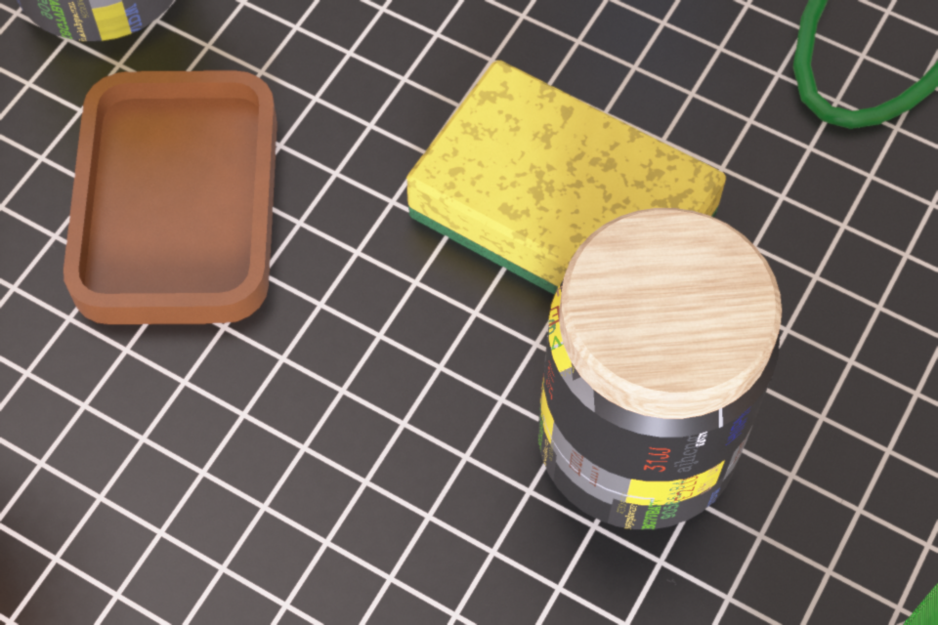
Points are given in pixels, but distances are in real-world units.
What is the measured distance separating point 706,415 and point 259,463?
16.3 cm

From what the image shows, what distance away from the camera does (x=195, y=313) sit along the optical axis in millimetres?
553

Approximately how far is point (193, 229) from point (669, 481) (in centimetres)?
20.0

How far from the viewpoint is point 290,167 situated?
589mm

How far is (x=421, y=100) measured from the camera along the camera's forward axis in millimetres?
603

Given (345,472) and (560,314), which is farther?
(345,472)

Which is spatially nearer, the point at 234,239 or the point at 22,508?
the point at 22,508

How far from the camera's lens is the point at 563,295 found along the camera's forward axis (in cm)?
45.0

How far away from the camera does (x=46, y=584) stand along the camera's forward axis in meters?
0.516

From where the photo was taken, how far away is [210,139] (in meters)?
0.591

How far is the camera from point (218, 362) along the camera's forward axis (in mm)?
553

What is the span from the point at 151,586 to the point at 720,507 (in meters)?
0.187

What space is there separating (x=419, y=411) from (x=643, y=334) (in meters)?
0.123

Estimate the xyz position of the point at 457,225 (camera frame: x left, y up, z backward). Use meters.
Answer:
(0.004, 0.031, -0.563)

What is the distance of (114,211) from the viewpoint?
57.7 centimetres

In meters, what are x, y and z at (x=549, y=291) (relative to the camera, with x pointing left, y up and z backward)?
(-0.028, 0.007, -0.564)

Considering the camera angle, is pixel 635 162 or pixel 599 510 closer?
pixel 599 510
